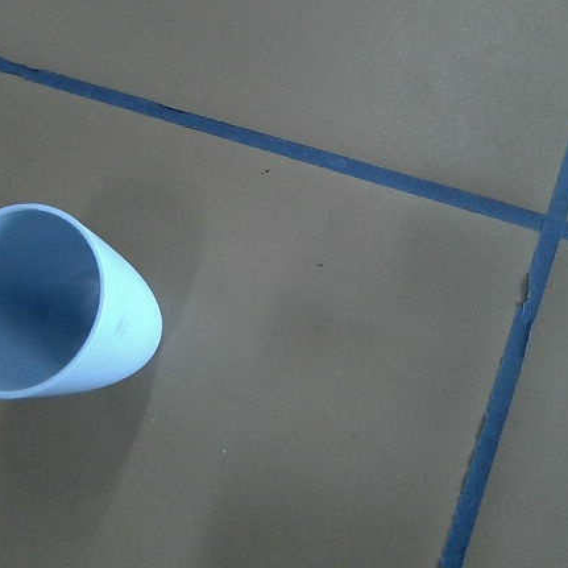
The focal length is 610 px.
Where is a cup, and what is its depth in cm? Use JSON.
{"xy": [40, 311], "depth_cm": 32.0}
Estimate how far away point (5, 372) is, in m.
0.27
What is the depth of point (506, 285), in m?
0.32
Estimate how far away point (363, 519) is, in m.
0.30
